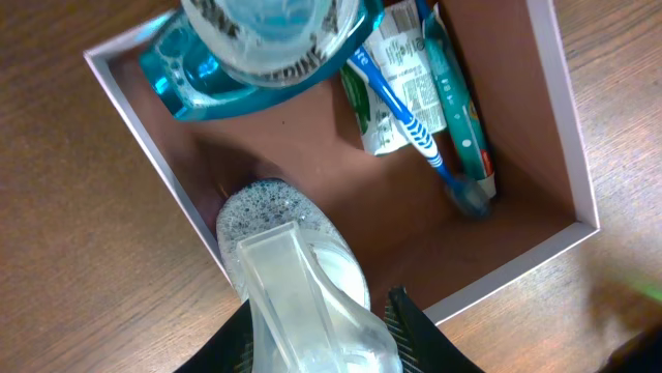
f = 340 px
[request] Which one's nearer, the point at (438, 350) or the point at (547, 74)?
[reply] the point at (438, 350)
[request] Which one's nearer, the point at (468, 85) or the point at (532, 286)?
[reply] the point at (468, 85)
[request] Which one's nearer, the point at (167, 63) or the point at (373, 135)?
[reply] the point at (167, 63)
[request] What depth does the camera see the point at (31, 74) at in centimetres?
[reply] approximately 20.0 centimeters
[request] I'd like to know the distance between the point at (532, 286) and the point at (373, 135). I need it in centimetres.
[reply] approximately 22.6 centimeters
